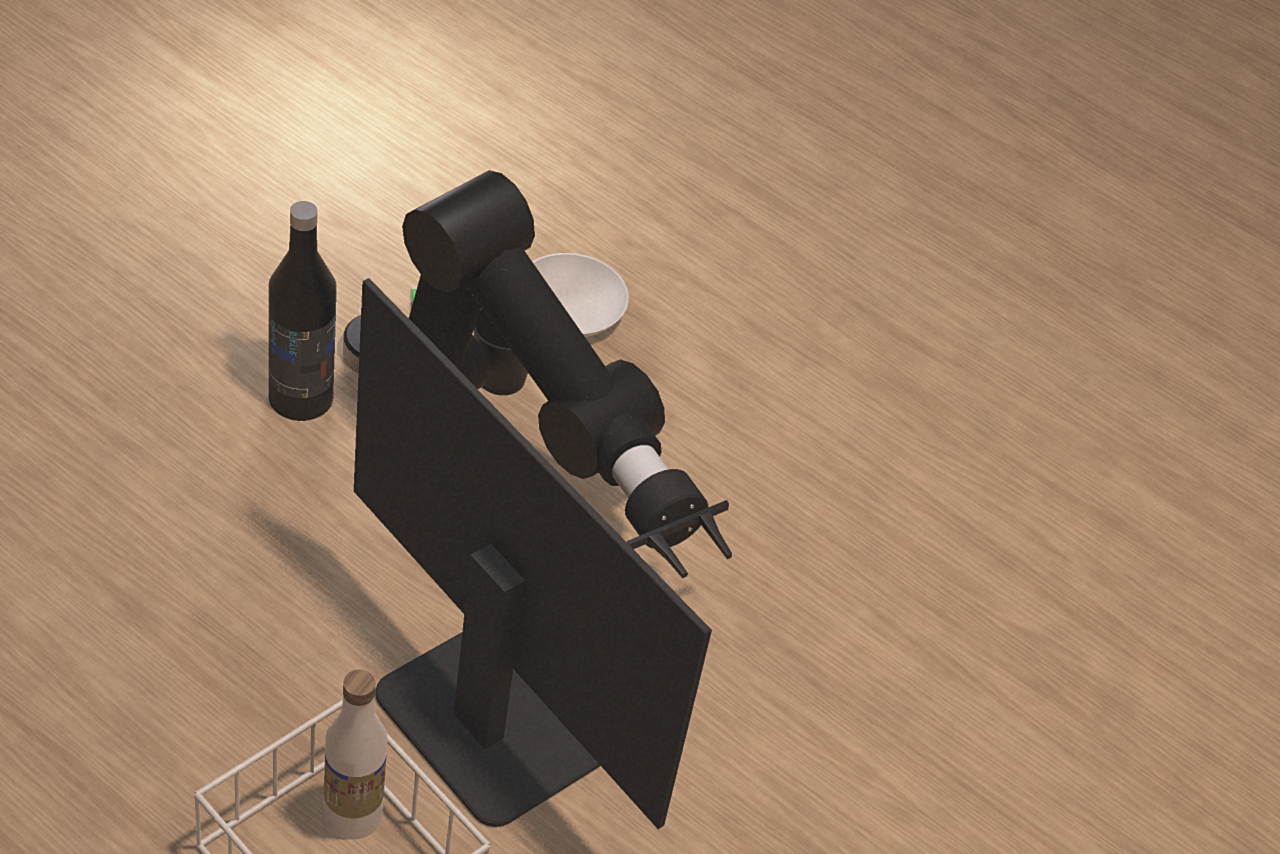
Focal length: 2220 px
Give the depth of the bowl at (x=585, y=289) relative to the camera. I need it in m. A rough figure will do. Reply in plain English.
Close to 2.8 m.
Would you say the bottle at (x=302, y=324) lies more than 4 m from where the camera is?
No
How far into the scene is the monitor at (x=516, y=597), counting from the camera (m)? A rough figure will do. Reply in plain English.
Its depth is about 2.2 m.
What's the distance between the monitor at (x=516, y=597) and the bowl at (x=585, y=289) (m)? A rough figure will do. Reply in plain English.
I'd say 0.7 m.
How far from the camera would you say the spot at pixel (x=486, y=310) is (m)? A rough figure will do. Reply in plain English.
2.4 m.
